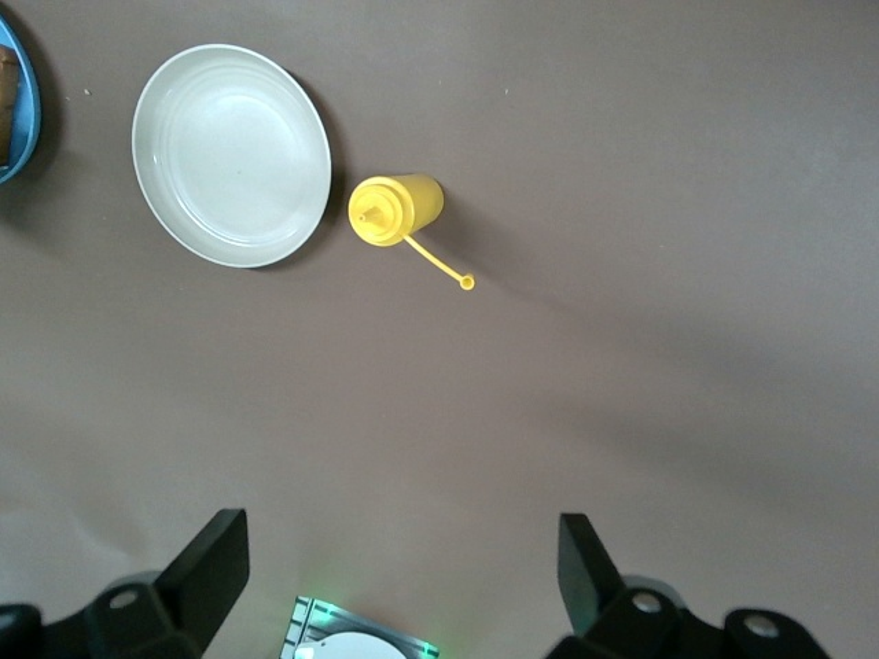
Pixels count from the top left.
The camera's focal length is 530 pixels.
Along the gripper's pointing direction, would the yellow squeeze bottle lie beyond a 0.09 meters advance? Yes
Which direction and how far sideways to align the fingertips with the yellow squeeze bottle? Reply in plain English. Around 0.024 meters left.
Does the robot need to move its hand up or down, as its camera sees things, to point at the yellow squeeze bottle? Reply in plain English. Up, in the image.
